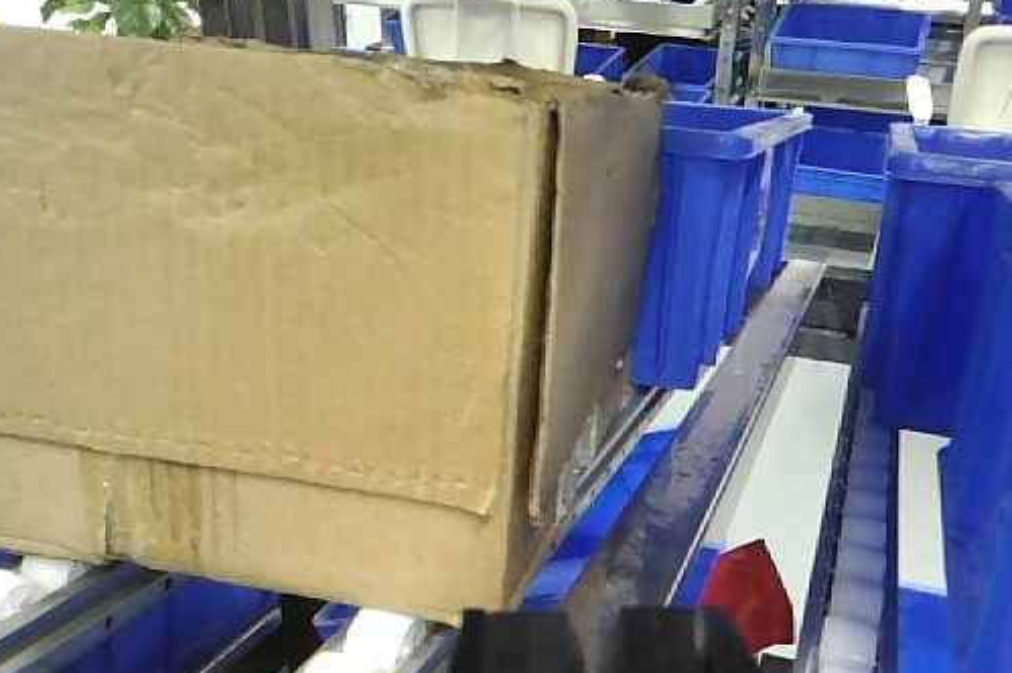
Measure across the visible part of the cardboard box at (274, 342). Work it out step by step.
Actual size ≈ 20.5 cm
Edges: (250, 583), (304, 53)
Size in the image = sqrt((304 - 250)^2 + (583 - 53)^2) = 533 px
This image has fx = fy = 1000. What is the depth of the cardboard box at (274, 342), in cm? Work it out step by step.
Distance = focal length * actual size / size in the image = 1000 * 20.5 / 533 = 38.5 cm
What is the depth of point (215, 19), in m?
0.87
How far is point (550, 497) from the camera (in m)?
0.42
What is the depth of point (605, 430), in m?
0.58
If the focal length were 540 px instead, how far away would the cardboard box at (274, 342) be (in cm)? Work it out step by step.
Distance = focal length * actual size / size in the image = 540 * 20.5 / 533 = 20.8 cm
